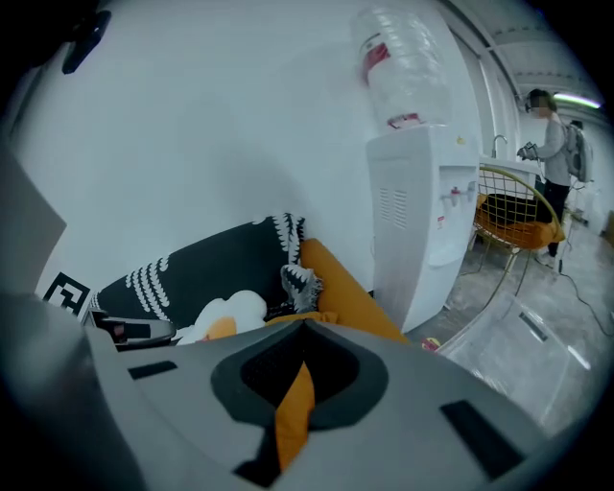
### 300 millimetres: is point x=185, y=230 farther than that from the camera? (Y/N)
Y

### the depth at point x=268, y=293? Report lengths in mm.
That's 452 millimetres.

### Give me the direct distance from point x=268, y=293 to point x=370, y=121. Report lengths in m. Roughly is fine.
Best guess: 0.72 metres.

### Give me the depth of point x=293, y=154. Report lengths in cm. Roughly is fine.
I'd estimate 41 centimetres.

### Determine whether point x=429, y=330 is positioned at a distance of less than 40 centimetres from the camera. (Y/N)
N

